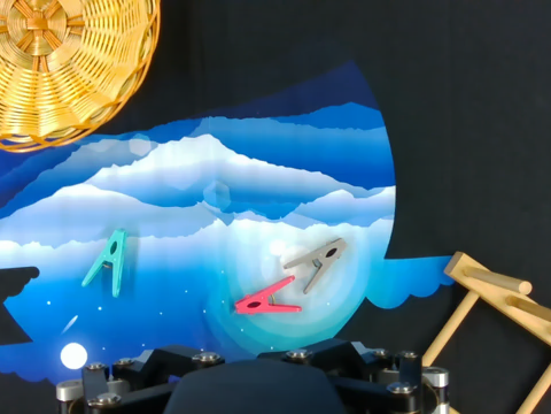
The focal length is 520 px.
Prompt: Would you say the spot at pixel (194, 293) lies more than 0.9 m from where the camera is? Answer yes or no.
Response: No

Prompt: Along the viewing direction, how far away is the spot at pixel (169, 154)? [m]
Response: 0.444 m

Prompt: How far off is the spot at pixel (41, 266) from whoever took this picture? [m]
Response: 0.439 m

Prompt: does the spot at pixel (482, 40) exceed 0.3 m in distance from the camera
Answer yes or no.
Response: Yes

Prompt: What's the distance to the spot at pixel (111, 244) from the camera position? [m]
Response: 0.436 m

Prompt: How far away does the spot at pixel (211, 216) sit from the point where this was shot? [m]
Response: 0.445 m

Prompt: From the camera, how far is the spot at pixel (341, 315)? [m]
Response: 0.451 m

